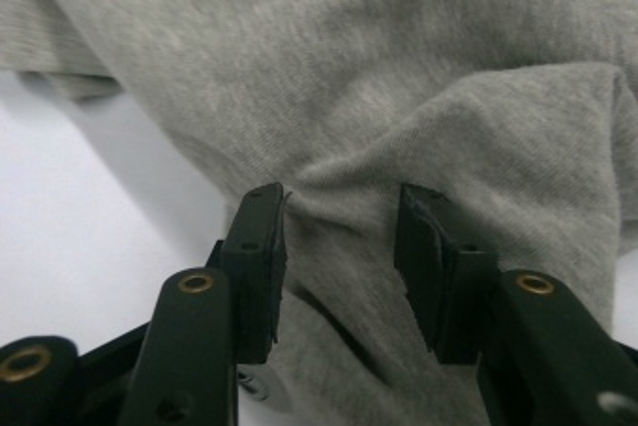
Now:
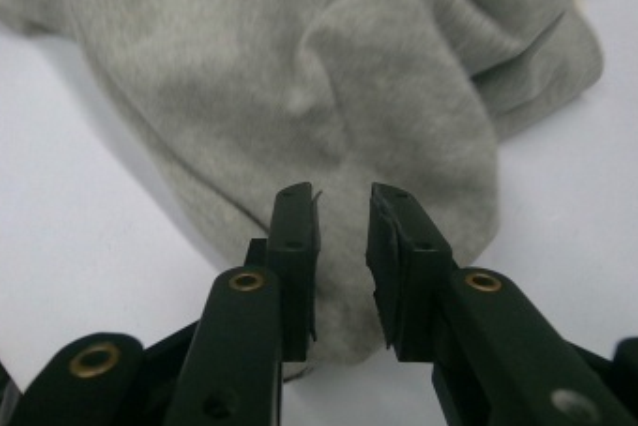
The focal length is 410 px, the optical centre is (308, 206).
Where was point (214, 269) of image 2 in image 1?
hidden
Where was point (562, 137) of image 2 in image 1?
out of view
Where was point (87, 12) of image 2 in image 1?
[93, 40]
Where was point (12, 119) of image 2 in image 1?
out of view
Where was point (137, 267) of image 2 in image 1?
hidden
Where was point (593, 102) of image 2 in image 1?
out of view
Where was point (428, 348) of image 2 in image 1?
on the gripper
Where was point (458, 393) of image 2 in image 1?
on the gripper
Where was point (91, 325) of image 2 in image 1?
out of view
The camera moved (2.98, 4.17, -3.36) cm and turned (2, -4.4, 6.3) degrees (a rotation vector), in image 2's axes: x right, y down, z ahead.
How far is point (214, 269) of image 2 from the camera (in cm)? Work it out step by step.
Same point in image 1: hidden, so can't triangulate
Depth ≈ 14.8 cm
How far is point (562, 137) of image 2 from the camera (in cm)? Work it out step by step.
Same point in image 1: out of view, so can't triangulate
Depth ≈ 16.3 cm
